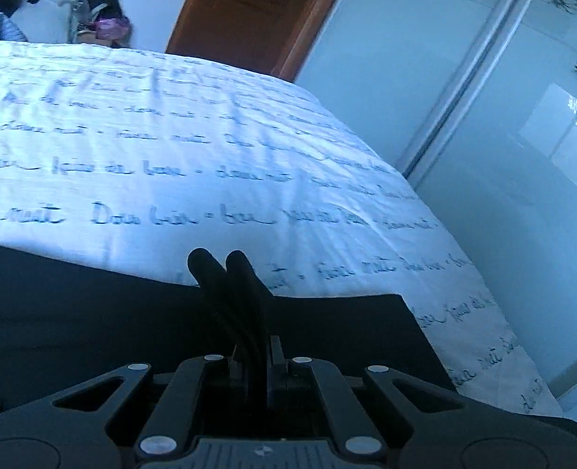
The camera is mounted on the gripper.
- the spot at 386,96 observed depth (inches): 41.4
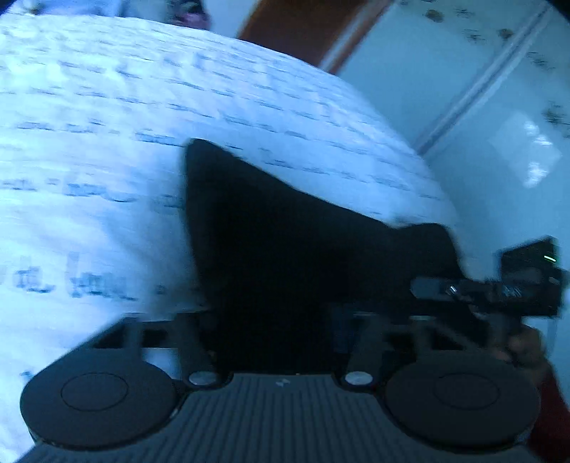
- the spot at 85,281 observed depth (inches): 4.4
